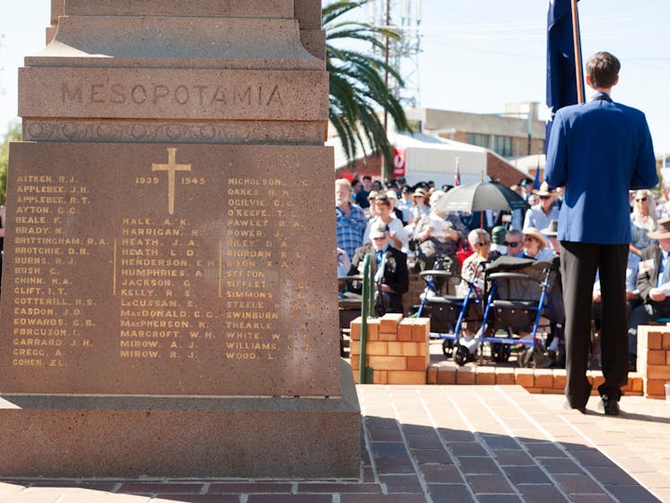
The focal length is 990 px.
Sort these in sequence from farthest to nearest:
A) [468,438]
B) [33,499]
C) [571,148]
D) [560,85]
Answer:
[560,85] > [571,148] > [468,438] > [33,499]

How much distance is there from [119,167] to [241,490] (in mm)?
1609

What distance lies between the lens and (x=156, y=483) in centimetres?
452

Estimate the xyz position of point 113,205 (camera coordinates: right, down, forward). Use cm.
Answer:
(-105, -22, 469)

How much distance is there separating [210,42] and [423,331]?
11.3 feet

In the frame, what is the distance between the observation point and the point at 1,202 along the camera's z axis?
32.2 metres

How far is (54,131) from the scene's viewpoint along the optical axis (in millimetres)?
4734

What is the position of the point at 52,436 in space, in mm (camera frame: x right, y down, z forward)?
(-1320, 866, 4625)

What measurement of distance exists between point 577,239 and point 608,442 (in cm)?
140

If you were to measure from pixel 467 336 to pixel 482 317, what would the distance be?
293mm

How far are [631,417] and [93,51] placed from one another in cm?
410

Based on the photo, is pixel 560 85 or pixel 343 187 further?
pixel 343 187

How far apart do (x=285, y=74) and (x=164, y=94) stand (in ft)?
1.91

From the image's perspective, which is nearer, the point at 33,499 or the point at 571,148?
the point at 33,499

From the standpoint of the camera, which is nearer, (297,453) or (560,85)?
(297,453)

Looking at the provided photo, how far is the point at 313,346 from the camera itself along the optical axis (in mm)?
4695

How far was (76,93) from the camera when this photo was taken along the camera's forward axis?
4.69 m

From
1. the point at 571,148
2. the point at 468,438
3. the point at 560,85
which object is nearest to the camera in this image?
the point at 468,438

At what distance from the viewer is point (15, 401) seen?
15.3ft

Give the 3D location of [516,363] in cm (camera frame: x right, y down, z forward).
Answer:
(191, 117, 1039)

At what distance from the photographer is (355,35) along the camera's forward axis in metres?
21.8

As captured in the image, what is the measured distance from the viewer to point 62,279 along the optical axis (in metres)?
4.68

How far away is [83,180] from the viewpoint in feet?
15.4
